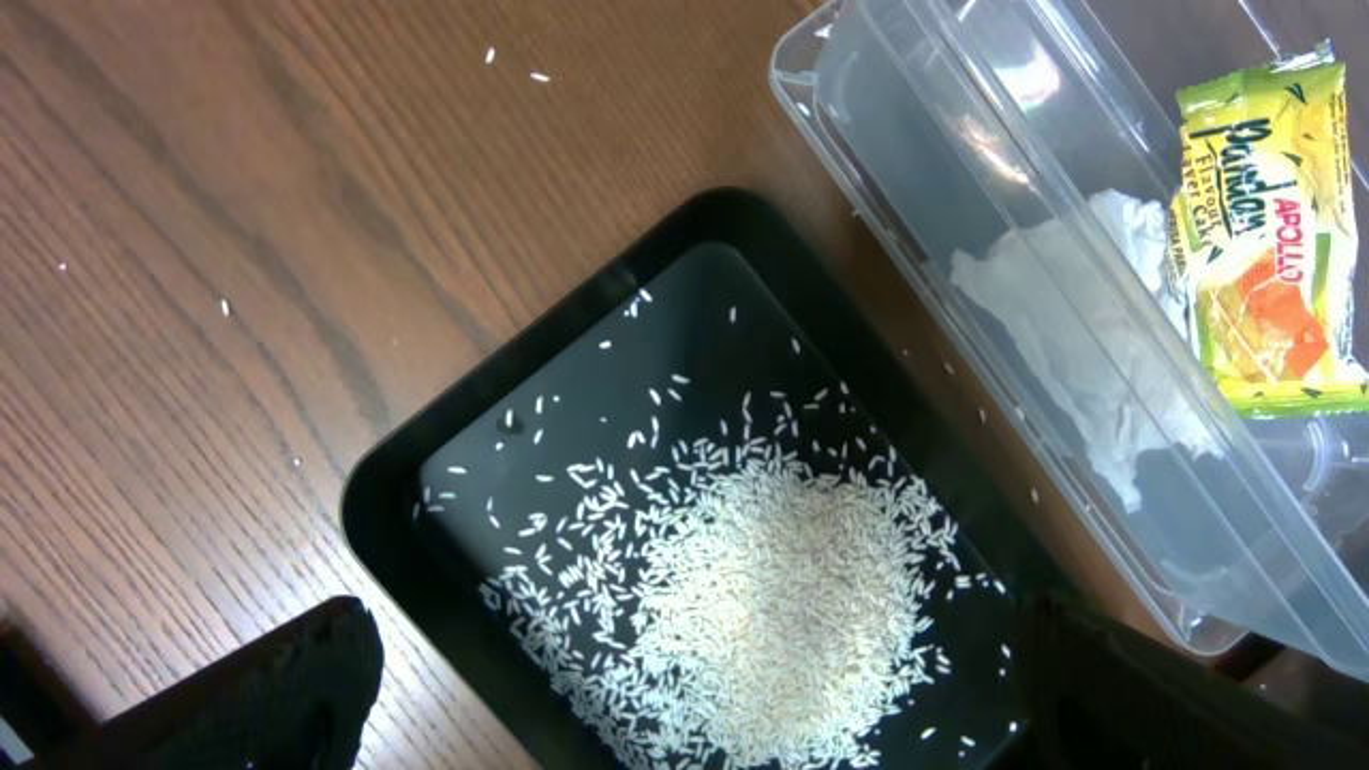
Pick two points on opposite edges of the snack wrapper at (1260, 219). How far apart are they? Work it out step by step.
Real span ≈ 13.0 cm
Opposite edges: (1249, 70), (1275, 414)
Span in pixels = √((1275 - 1249)² + (414 - 70)²) = 345 px
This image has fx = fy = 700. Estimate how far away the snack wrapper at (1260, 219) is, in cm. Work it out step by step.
Depth = focal length · real span / span in pixels = 700 · 13.0 / 345 = 26.4 cm
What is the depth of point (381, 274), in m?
0.270
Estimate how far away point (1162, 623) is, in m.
0.307
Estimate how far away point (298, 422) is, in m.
0.264
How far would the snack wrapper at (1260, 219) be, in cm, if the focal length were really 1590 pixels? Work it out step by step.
Depth = focal length · real span / span in pixels = 1590 · 13.0 / 345 = 59.9 cm
